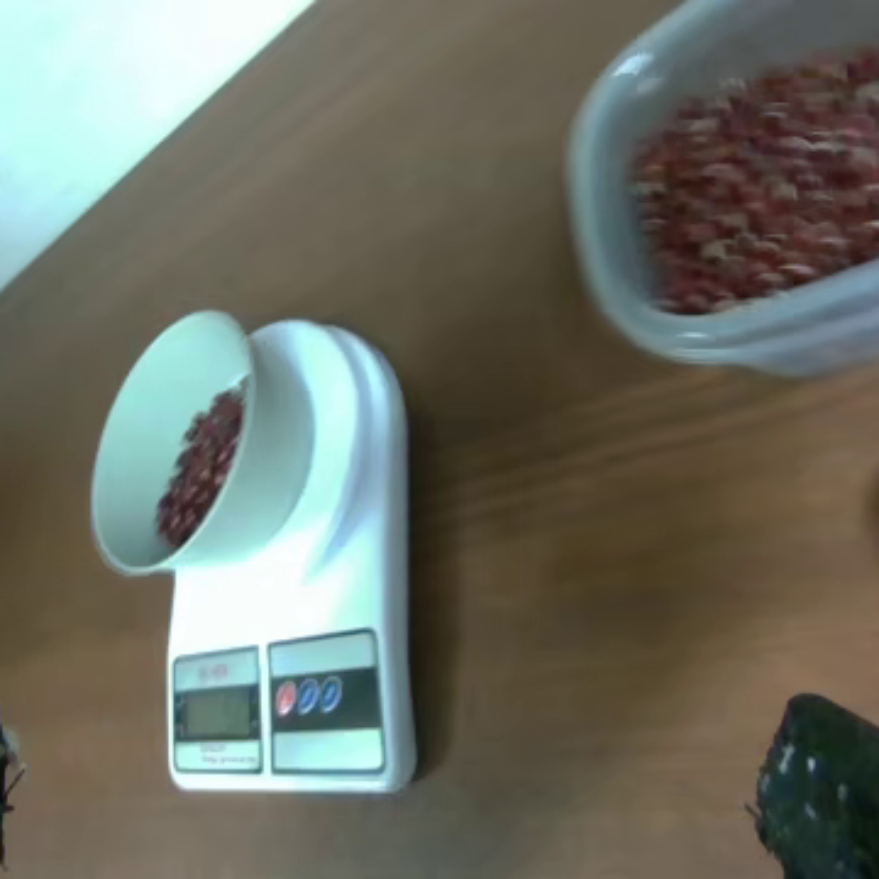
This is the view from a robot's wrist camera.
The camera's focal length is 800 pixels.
Work out how far the scale at (x=291, y=706) is from the camera's viewpoint. No need to be exact. Tell me briefly.

34 cm, roughly.

Should the jaws be shifted right to match up with the scale at (x=291, y=706)? Answer yes or no.

No.

